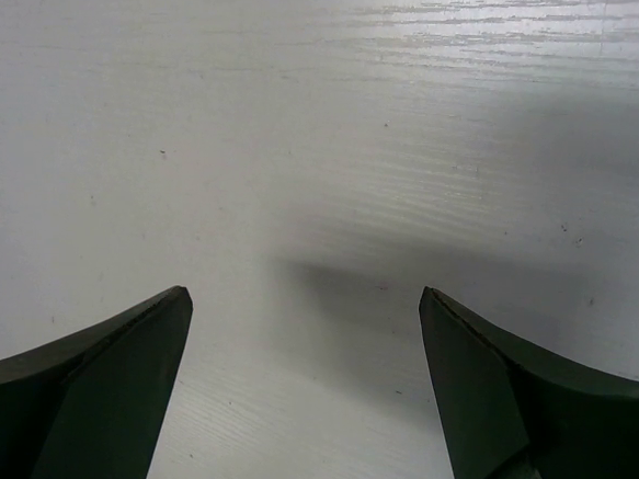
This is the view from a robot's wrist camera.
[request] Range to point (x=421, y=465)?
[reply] 203 millimeters
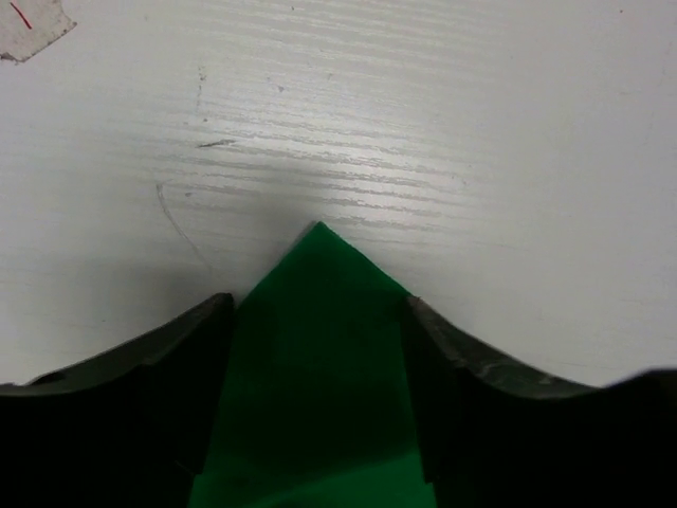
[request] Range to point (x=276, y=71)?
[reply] 141 millimeters
